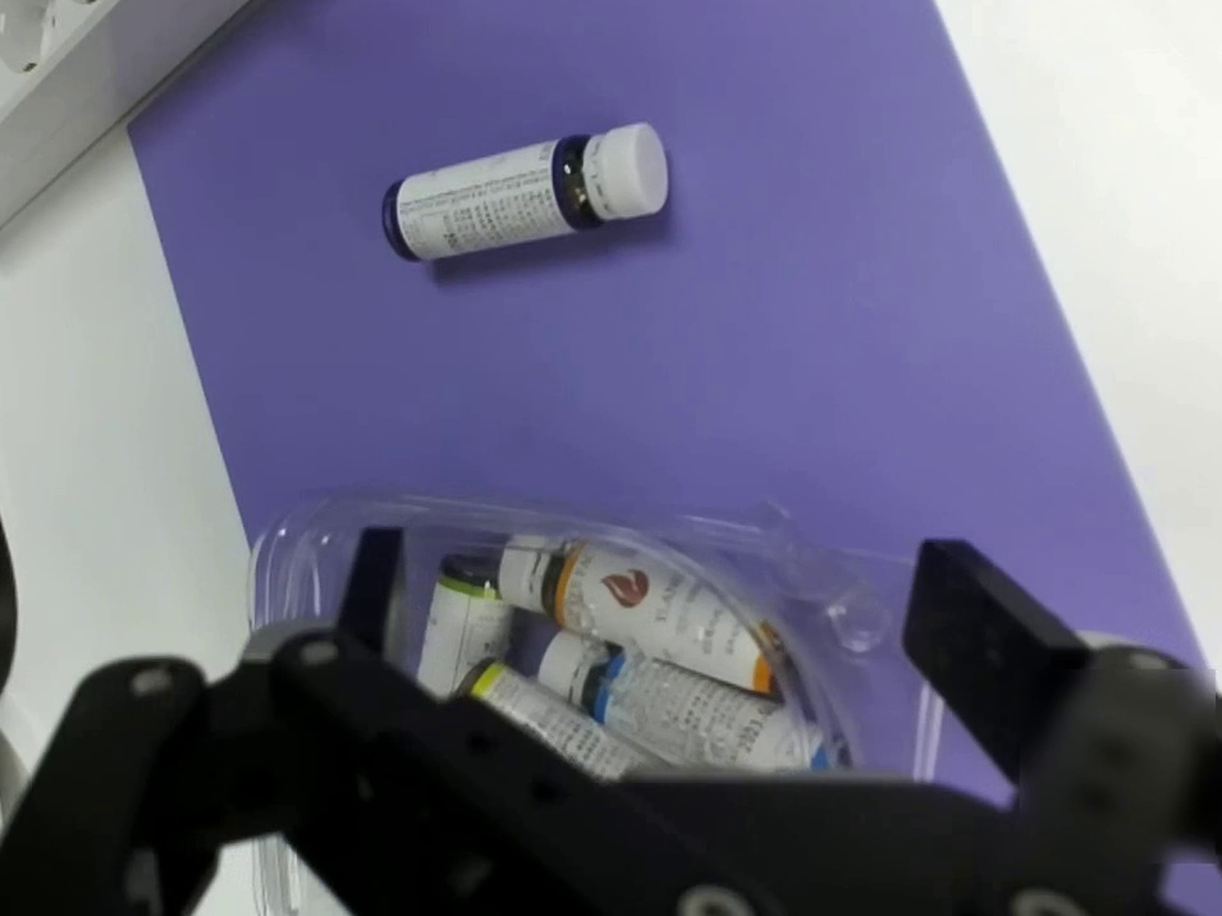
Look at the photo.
Question: To grasp the single bottle, what opening width is needed (inches)?
Answer: 0.9 inches.

Question: Estimate the actual length of the single bottle. Give it in inches.
Answer: 3.2 inches.

